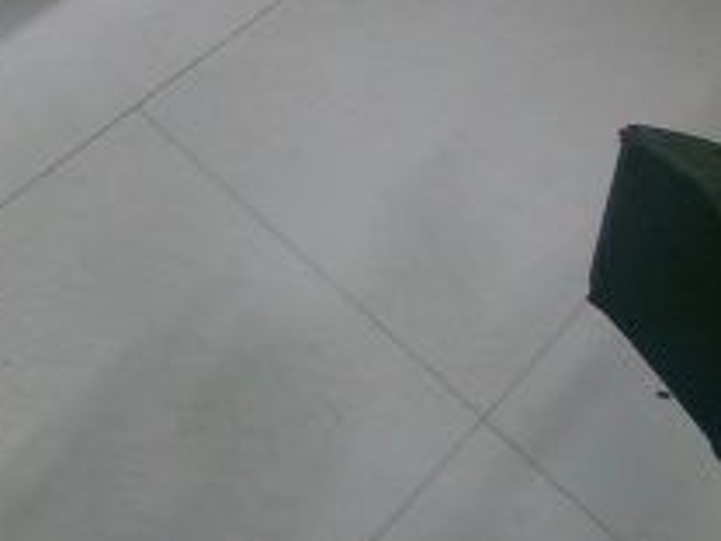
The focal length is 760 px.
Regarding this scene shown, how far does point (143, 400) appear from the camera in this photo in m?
0.128

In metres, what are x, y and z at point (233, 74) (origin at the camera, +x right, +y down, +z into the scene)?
(-0.028, -0.043, 0.160)

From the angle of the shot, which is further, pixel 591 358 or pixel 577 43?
pixel 577 43

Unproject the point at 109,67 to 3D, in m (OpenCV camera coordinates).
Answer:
(-0.055, -0.044, 0.157)

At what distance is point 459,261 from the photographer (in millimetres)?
148

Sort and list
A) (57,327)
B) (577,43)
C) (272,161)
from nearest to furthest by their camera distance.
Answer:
1. (57,327)
2. (272,161)
3. (577,43)

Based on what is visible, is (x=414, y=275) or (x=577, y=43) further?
(x=577, y=43)

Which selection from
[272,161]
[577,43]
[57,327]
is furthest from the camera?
[577,43]

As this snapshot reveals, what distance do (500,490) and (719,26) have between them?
0.120 m

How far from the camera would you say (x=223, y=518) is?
12.2cm

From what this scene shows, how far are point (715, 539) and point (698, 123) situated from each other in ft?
0.275

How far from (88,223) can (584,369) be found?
95 mm

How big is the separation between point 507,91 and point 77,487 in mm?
117

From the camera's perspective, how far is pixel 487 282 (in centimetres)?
14.7

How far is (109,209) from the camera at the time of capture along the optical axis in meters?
0.142

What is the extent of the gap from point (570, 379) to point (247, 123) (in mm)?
79

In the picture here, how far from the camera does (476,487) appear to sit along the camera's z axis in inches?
5.12

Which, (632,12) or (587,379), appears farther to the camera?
(632,12)

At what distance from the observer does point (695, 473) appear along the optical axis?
0.448 ft

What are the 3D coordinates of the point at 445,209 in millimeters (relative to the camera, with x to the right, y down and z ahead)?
(16, -12, 152)

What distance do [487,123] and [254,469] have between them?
86 mm

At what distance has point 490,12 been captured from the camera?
0.578ft

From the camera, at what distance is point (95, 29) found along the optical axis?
0.528 feet
